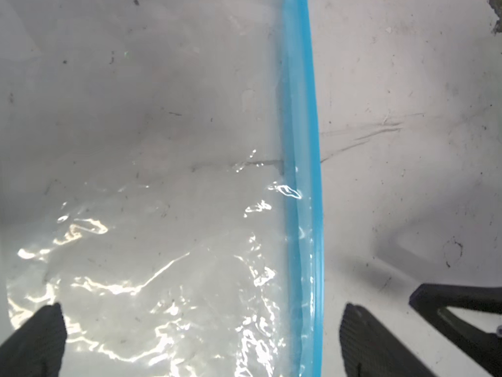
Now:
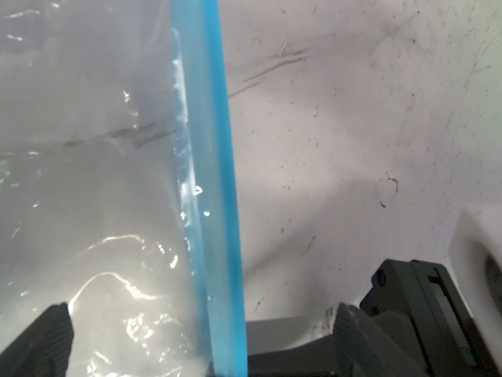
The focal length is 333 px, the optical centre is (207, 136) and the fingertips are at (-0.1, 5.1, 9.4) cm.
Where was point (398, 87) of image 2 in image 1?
[469, 164]
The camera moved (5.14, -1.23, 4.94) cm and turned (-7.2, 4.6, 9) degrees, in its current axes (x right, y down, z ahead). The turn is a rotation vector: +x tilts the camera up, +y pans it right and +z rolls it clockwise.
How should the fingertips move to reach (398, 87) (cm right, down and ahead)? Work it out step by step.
Same point in image 1: (469, 164)
Lens distortion: small
Without the rotation = (469, 164) rotated by (7.2, -4.6, -9) degrees = (427, 85)
Disparity in x = 427 - 398 = 29 px
Pixels from centre = 427 - 207 = 220 px
Depth = (focal length * move right - pixels from centre * move ahead) / disparity = (333 * 5.14 - 220 * 4.94) / 29 = (1711.62 - 1086.8) / 29 = 624.82 / 29 = 21.5 cm
Right of the camera ≈ 12.4 cm
Down from the camera ≈ -3.0 cm
Offset = (right, down, depth) - fingertips = (12.4, -3.0, 21.5) - (-0.1, 5.1, 9.4) = (12.5, -8.1, 12.1) cm
Would the fingertips close on that exact spot? no
